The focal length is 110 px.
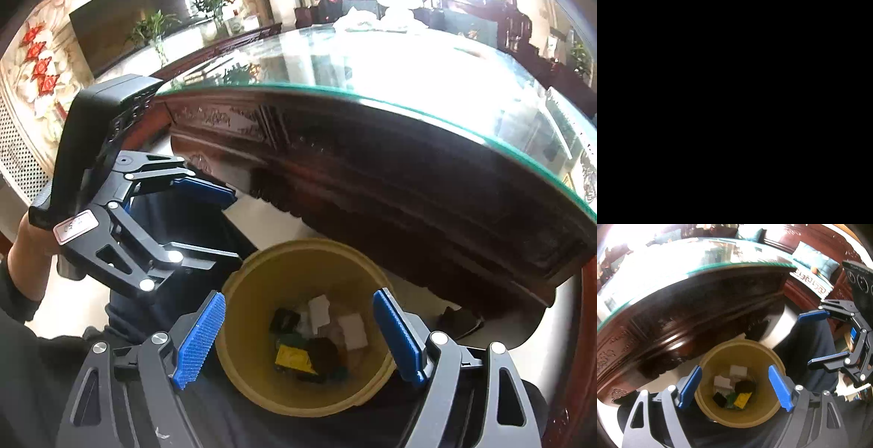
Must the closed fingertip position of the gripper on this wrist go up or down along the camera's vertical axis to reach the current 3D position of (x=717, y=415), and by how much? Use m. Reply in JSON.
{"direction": "down", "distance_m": 0.188}

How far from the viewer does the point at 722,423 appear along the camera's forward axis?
0.215 meters

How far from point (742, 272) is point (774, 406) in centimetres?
37.0

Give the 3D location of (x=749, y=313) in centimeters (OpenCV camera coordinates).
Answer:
(4.6, -8.4, 33.6)

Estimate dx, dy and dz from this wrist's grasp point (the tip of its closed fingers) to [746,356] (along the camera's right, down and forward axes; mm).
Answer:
(45, 39, 301)

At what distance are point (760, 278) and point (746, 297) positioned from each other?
69mm

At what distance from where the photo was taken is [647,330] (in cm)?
16.5

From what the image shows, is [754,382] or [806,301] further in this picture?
[806,301]

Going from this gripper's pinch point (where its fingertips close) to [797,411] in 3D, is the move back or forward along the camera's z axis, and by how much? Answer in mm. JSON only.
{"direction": "back", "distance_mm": 85}

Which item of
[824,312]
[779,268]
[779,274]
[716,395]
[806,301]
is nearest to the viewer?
[824,312]

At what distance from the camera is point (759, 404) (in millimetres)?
368

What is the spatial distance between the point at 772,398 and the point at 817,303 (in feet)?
2.136

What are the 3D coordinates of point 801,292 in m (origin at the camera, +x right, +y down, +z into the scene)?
(0.474, -0.340, 0.607)

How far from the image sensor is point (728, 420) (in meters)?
0.240

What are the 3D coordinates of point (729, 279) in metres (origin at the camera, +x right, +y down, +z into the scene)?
(-0.014, -0.127, 0.203)

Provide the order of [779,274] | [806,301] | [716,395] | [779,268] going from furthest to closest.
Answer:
[806,301]
[716,395]
[779,274]
[779,268]

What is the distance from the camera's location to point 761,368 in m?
0.429

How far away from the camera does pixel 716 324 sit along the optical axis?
11.18 inches

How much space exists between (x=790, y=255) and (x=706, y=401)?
1372mm

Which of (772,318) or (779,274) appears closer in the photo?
(779,274)

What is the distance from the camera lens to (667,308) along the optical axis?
16.3 cm

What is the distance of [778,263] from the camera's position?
8.25 inches

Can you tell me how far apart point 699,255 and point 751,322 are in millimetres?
276

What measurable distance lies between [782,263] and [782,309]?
24.7 cm

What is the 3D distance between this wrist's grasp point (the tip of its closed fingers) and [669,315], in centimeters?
16.3

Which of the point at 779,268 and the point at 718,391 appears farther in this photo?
the point at 718,391

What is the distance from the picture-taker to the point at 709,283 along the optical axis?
0.182 meters
